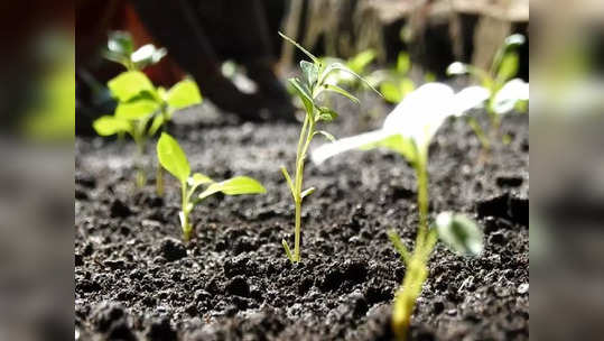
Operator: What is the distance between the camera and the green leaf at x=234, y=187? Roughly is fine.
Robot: about 65 cm
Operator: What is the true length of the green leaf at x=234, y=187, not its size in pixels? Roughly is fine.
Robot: about 4 cm
